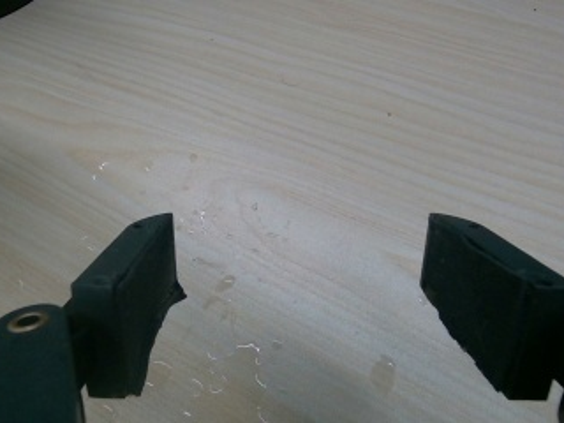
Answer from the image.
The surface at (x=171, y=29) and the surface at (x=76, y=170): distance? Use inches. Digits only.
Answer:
5.0
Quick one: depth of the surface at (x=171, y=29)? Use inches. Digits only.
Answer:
9.9
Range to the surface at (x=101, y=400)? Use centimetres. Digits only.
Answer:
10.8
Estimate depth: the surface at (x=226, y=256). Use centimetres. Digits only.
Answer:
15.5
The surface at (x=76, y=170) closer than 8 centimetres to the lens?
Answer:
No
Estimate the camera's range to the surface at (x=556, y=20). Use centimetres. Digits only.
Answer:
27.3
